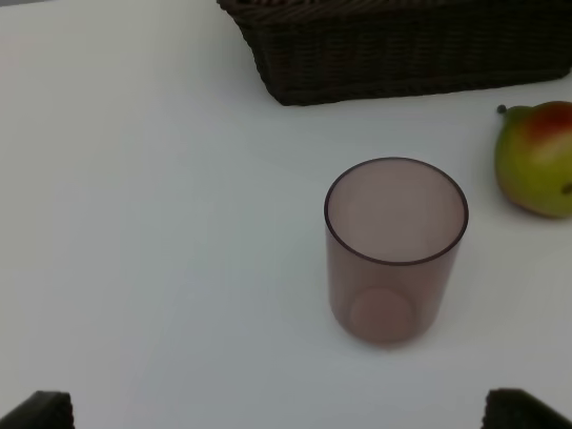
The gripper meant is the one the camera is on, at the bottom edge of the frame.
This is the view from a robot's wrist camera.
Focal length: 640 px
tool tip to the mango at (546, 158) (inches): 11
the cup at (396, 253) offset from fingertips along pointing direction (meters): 0.21
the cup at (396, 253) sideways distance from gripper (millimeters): 71 to the right
